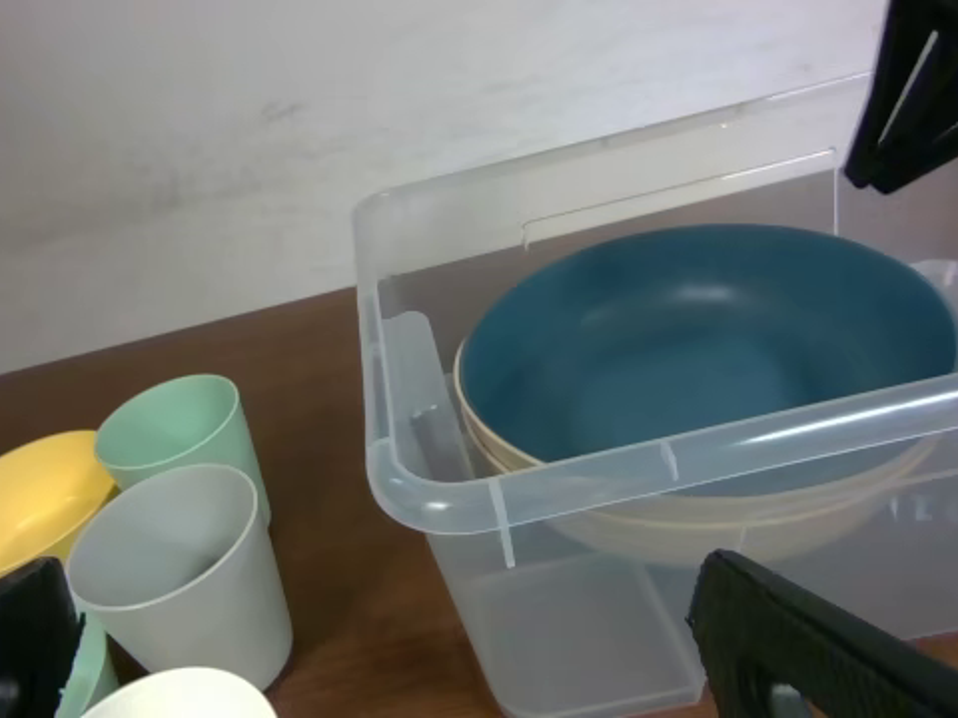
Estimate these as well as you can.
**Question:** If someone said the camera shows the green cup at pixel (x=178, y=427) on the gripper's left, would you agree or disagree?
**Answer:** agree

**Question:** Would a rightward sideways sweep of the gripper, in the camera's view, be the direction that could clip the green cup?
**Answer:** no

